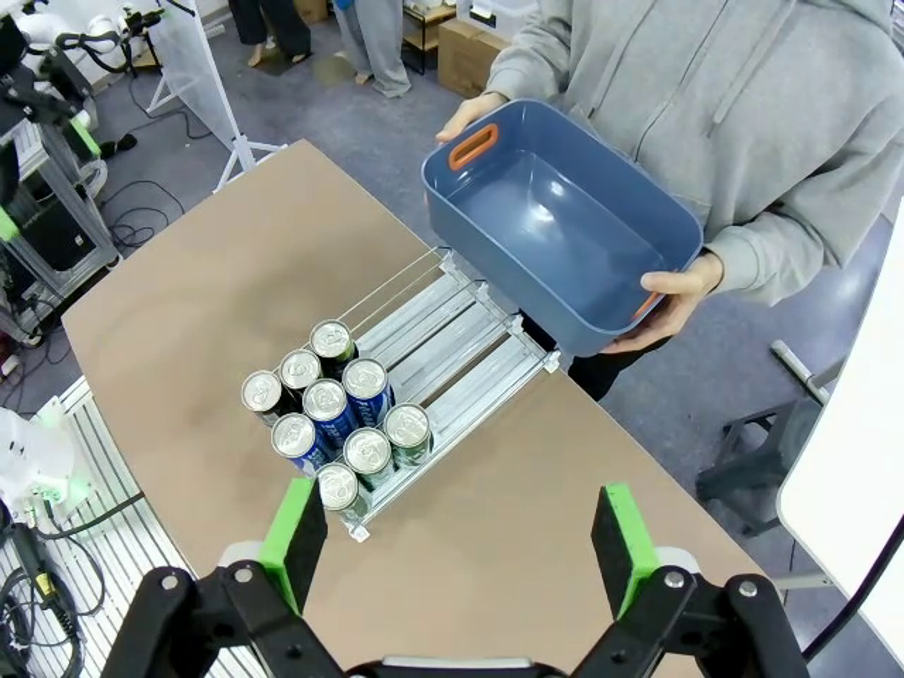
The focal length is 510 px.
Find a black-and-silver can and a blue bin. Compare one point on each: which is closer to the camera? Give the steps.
Black-and-silver can: pixel (369, 452), depth ≈ 54.4 cm
Blue bin: pixel (562, 225), depth ≈ 59.9 cm
Comparison: 54.4 < 59.9
Closer: black-and-silver can
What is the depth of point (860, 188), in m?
0.414
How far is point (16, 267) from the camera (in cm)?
141.6
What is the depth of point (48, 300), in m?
1.553
